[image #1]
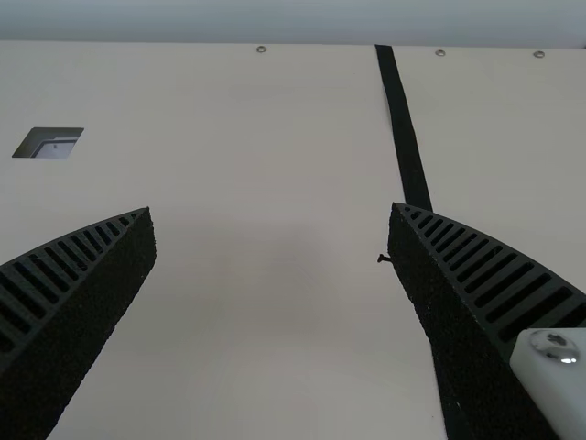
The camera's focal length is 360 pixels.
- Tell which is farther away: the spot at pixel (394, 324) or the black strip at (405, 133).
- The black strip at (405, 133).
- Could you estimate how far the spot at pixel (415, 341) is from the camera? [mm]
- 271 mm.
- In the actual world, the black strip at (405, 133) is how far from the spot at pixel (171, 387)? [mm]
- 345 mm.
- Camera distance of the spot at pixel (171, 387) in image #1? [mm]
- 252 mm.
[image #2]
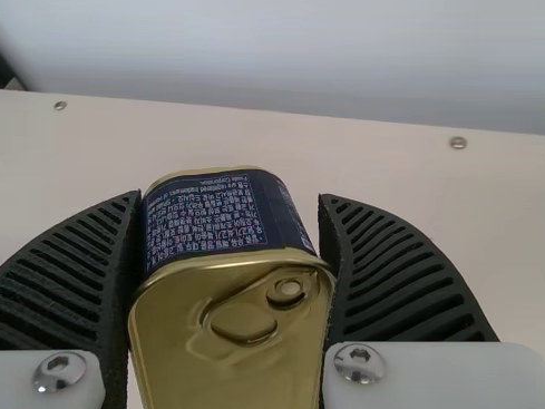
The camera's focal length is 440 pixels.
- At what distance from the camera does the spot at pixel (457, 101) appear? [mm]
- 445 mm.
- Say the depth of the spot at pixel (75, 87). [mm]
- 591 mm.
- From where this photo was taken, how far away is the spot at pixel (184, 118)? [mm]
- 473 mm.
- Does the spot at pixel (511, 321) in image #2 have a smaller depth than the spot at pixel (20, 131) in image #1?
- Yes.
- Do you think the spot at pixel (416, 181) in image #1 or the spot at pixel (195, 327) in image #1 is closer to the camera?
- The spot at pixel (195, 327) in image #1.
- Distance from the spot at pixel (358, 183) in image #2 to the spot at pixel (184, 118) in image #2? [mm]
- 204 mm.
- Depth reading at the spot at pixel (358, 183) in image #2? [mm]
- 393 mm.
